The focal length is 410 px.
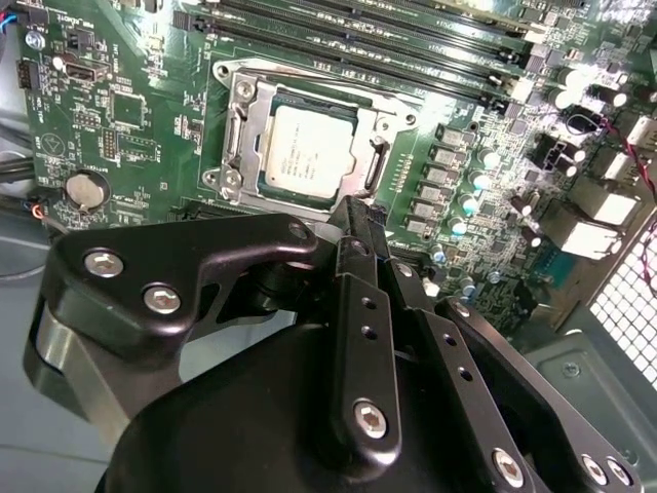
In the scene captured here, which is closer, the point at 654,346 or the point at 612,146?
the point at 654,346

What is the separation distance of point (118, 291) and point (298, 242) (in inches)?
1.91

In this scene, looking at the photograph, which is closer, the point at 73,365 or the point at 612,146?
the point at 73,365

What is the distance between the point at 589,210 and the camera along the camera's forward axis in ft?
0.661

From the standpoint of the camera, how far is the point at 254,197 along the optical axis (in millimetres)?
224

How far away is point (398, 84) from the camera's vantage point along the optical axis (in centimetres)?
19.4

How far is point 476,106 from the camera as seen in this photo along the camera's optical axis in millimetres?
199

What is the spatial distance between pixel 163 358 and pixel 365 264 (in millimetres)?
62

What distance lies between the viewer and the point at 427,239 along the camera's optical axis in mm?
238

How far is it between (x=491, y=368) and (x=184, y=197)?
184 millimetres

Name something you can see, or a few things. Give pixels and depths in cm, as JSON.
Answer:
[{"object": "cpu cover", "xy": [242, 139], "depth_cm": 20.4}]

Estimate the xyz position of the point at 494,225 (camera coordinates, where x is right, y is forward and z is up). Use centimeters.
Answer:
(9.6, 23.2, 1.1)

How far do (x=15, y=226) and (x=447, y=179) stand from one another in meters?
0.258

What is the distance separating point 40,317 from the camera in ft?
0.239

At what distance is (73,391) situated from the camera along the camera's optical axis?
76 millimetres

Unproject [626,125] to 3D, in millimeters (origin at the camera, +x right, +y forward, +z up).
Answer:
(143, 191, 57)

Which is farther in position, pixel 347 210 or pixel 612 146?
pixel 612 146

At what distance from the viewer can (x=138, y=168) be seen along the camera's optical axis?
220 millimetres
